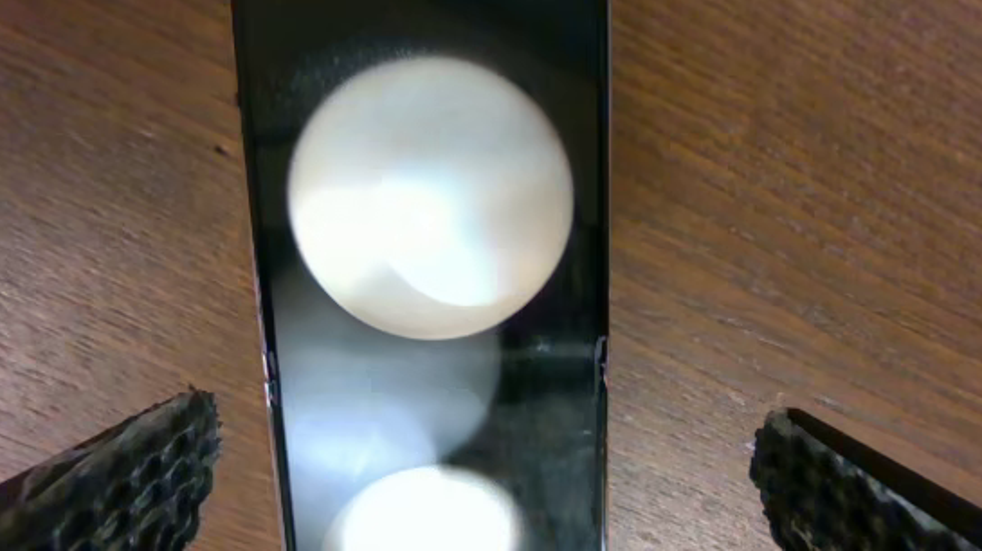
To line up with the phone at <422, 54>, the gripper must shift left.
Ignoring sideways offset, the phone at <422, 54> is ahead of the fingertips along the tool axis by 4 centimeters.
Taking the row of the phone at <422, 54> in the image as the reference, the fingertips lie below it.
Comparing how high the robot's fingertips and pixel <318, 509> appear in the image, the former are higher.
